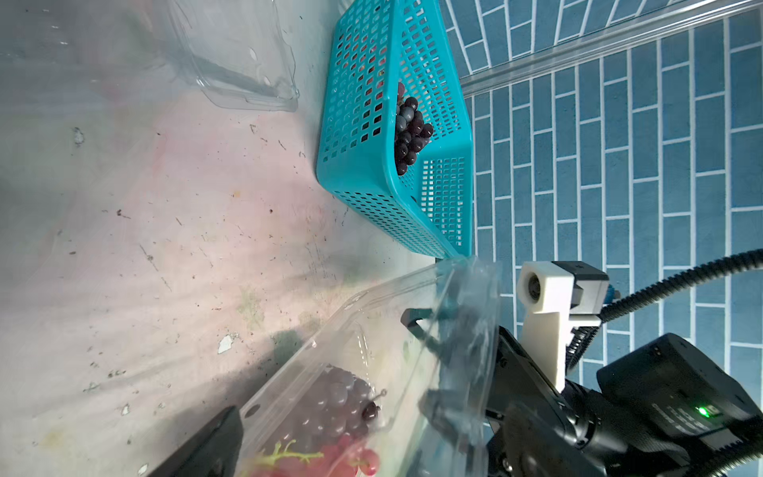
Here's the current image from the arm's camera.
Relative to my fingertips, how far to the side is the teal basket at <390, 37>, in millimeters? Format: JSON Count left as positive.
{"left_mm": -14}
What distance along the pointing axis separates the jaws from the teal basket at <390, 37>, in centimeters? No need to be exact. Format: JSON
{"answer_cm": 20}
